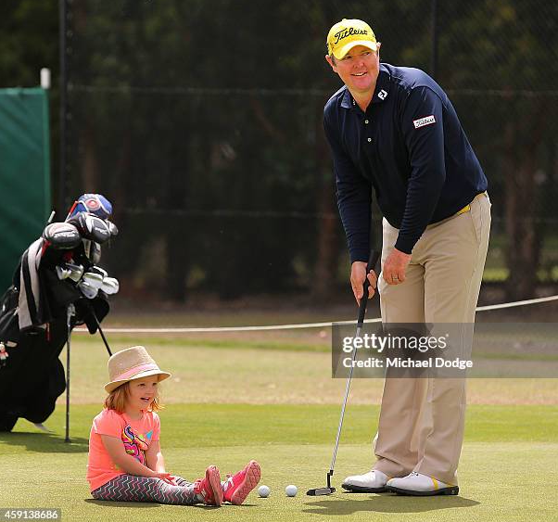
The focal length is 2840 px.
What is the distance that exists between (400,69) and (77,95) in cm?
1792

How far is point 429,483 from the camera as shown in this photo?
37.7 ft

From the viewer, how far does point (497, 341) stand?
27295mm

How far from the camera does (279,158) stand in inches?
1177

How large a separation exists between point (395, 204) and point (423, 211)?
0.52m

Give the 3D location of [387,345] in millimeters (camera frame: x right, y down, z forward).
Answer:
(483, 374, 12562)

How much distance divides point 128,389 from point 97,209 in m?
4.41

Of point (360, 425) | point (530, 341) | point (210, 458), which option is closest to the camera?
point (210, 458)

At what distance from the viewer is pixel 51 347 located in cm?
1617

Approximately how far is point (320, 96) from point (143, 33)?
2366 mm

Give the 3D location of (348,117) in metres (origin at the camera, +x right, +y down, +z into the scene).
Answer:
(0.29, -0.59, 11.72)

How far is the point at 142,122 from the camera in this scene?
29986mm

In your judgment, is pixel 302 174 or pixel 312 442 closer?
pixel 312 442

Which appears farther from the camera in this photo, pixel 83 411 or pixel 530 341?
pixel 530 341

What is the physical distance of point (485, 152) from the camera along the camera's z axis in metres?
28.7

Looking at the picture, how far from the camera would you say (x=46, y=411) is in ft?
53.7

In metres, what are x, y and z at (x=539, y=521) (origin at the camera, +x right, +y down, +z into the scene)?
(0.94, 0.94, 10.23)

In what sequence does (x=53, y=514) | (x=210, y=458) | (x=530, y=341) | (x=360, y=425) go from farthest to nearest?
(x=530, y=341)
(x=360, y=425)
(x=210, y=458)
(x=53, y=514)

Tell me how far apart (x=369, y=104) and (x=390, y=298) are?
969mm

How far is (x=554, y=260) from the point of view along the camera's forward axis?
93.6 feet

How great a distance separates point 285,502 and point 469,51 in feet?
59.1

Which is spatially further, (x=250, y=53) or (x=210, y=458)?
(x=250, y=53)

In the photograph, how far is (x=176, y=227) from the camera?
2980 centimetres
